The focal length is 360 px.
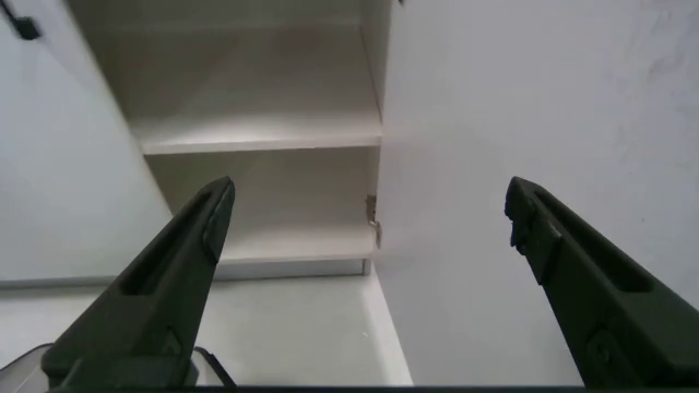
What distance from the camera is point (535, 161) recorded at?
20.4 centimetres

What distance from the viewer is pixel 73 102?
0.46m

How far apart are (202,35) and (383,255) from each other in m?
0.63

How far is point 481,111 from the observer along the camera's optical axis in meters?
0.26

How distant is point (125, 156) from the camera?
1.716 feet

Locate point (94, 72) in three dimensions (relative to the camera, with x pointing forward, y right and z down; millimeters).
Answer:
(431, -306, -153)

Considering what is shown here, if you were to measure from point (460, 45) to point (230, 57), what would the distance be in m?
0.57

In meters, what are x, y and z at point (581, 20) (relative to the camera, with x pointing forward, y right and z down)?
(0.158, 0.105, -0.080)

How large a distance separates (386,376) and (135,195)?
1.745 feet

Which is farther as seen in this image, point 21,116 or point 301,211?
point 301,211

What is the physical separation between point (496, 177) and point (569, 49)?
99 millimetres

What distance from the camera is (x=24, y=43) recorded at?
40.7 cm

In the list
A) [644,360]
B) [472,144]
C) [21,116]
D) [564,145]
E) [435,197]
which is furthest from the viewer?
[21,116]

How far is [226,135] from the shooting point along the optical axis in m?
0.54

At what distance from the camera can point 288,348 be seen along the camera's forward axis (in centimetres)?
68.8

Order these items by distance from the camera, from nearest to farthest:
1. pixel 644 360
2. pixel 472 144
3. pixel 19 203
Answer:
pixel 644 360 → pixel 472 144 → pixel 19 203

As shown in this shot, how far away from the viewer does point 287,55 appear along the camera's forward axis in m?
0.72

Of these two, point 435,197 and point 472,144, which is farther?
point 435,197

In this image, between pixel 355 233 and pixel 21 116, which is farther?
pixel 355 233

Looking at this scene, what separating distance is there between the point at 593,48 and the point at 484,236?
6.23 inches

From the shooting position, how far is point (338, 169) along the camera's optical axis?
2.733 feet

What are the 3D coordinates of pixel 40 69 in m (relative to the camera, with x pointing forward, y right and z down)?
(0.429, -0.369, -0.156)

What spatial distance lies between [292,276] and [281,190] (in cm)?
19.3
